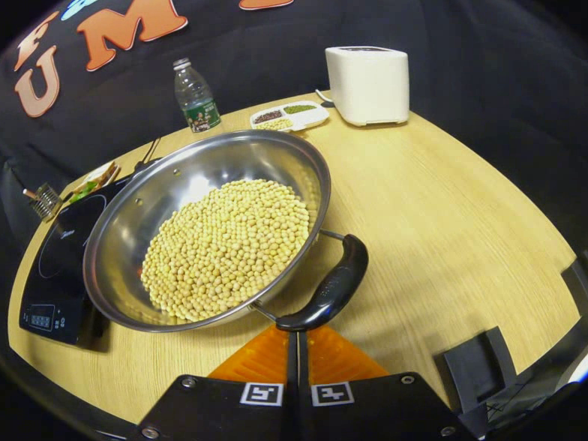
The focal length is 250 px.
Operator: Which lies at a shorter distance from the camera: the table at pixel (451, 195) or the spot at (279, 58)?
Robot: The table at pixel (451, 195)
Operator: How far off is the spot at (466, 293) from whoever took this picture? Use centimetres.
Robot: Approx. 15.3 centimetres
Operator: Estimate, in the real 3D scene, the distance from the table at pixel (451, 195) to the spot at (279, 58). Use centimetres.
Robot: Approx. 64.8 centimetres
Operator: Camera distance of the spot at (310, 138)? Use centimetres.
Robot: Approx. 38.5 centimetres
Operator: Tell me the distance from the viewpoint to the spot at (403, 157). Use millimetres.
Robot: Approx. 301 millimetres
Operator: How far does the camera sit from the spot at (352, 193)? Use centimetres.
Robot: Approx. 26.8 centimetres
